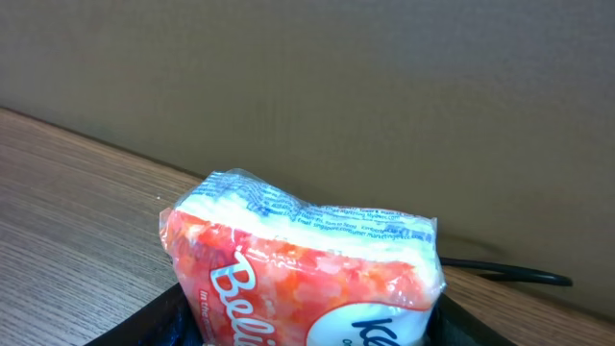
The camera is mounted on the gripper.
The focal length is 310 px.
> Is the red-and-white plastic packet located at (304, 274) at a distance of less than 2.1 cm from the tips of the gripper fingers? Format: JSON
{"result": false}
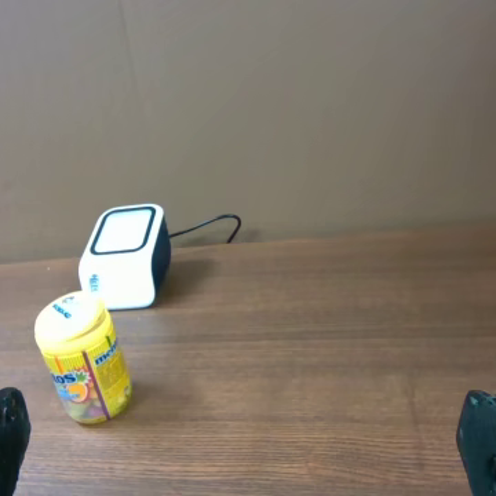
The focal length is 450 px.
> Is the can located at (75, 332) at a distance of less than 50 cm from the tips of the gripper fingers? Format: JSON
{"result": true}
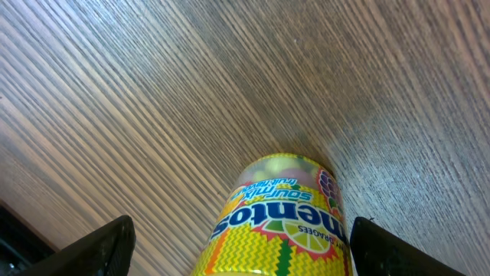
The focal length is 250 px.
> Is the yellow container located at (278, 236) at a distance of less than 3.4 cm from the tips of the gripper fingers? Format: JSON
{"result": true}
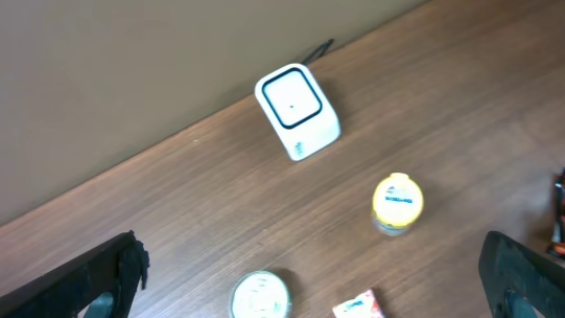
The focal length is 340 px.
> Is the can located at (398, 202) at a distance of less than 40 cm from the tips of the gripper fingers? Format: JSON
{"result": true}
